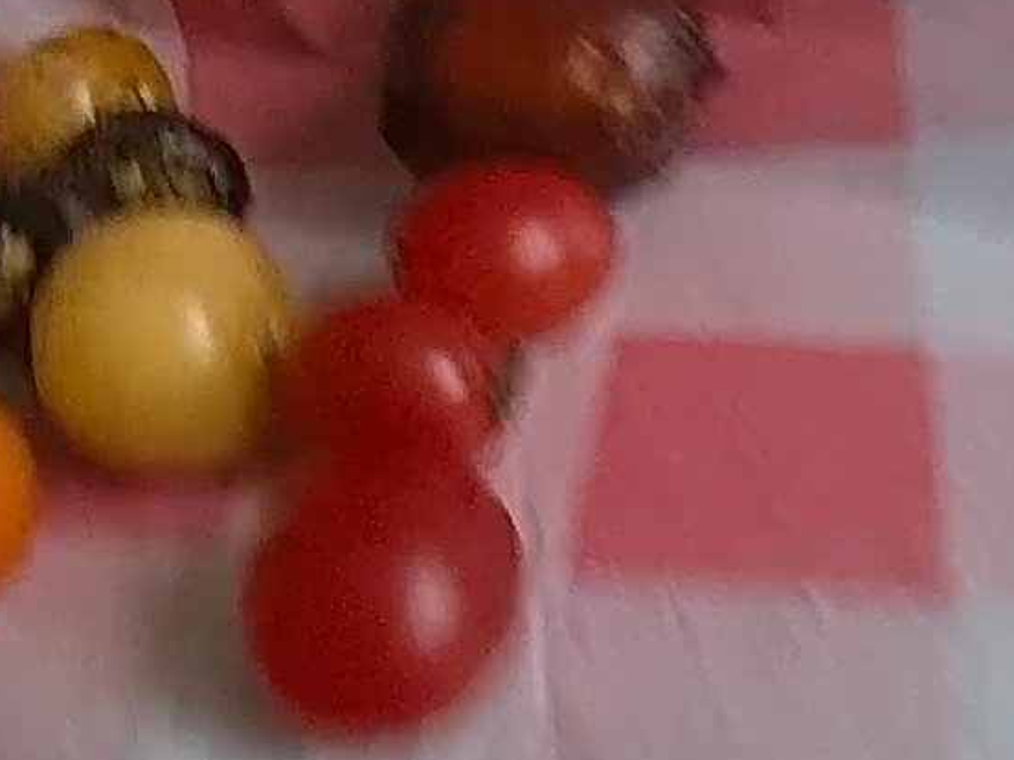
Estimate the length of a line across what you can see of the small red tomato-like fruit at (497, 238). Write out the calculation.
Real size ≈ 3.5 cm
Opposite edges: (415, 194), (595, 292)
Size in the image = √((595 − 415)² + (292 − 194)²) = 205 px
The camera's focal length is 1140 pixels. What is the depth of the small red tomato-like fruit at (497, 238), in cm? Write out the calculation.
Distance from the camera = focal length × real size ÷ size in the image = 1140 × 3.5 ÷ 205 = 19.5 cm
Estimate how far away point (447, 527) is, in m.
0.139
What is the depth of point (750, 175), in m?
0.225
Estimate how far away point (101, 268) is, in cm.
16.8
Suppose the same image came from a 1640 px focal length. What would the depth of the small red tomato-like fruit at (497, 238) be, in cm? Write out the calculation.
Distance from the camera = focal length × real size ÷ size in the image = 1640 × 3.5 ÷ 205 = 28.0 cm
